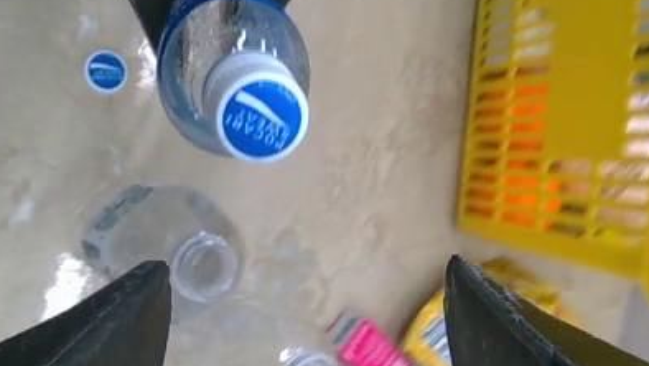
In camera terms, the target is the bottle at pixel <234, 58>: what left/right, up/down and forward/back move should the cap at pixel <256, 104> make to get there?
=> left by 0.8 cm, up by 1.7 cm, forward by 1.2 cm
Does the width of the cap at pixel <256, 104> fall short of 4 cm? Answer yes or no.
=> yes
